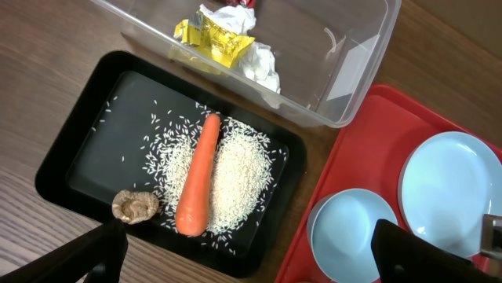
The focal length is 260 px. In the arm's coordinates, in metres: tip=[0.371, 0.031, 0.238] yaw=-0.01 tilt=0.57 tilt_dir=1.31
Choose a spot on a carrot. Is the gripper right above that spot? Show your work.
Carrot: at (196, 185)
Where the gripper would land: (220, 185)
Gap right in the image ≈ -0.029 m
Gap up in the image ≈ 0.002 m
Image right, in the arm's axes = (cos(yaw), sin(yaw)) = (cos(-0.01), sin(-0.01)) = (1.000, -0.010)
Image up, in the arm's axes = (-sin(yaw), cos(yaw)) = (0.010, 1.000)
Move = gap right · image right + gap up · image up = -0.029 · (1.000, -0.010) + 0.002 · (0.010, 1.000) = (-0.029, 0.002) m
New position = tip + move = (0.371, 0.031) + (-0.029, 0.002) = (0.342, 0.033) m
Length of the move = √((-0.029)² + 0.002²) = 0.029 m
Lined up (within 0.02 m)? 0.029 ≥ 0.02, so no
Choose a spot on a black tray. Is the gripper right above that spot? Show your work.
Black tray: at (78, 134)
Where the gripper would land: (220, 185)
Gap right in the image ≈ -0.171 m
Gap up in the image ≈ 0.060 m
Image right, in the arm's axes = (cos(yaw), sin(yaw)) = (cos(-0.01), sin(-0.01)) = (1.000, -0.010)
Image up, in the arm's axes = (-sin(yaw), cos(yaw)) = (0.010, 1.000)
Move = gap right · image right + gap up · image up = -0.171 · (1.000, -0.010) + 0.060 · (0.010, 1.000) = (-0.170, 0.062) m
New position = tip + move = (0.371, 0.031) + (-0.170, 0.062) = (0.201, 0.093) m
Length of the move = √((-0.170)² + 0.062²) = 0.181 m
Lined up (within 0.02 m)? 0.181 ≥ 0.02, so no
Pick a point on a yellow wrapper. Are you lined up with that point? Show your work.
Yellow wrapper: at (212, 35)
Where the gripper would land: (220, 185)
Gap right in the image ≈ -0.016 m
Gap up in the image ≈ 0.174 m
Image right, in the arm's axes = (cos(yaw), sin(yaw)) = (cos(-0.01), sin(-0.01)) = (1.000, -0.010)
Image up, in the arm's axes = (-sin(yaw), cos(yaw)) = (0.010, 1.000)
Move = gap right · image right + gap up · image up = -0.016 · (1.000, -0.010) + 0.174 · (0.010, 1.000) = (-0.014, 0.174) m
New position = tip + move = (0.371, 0.031) + (-0.014, 0.174) = (0.357, 0.205) m
Length of the move = √((-0.014)² + 0.174²) = 0.175 m
Lined up (within 0.02 m)? 0.175 ≥ 0.02, so no
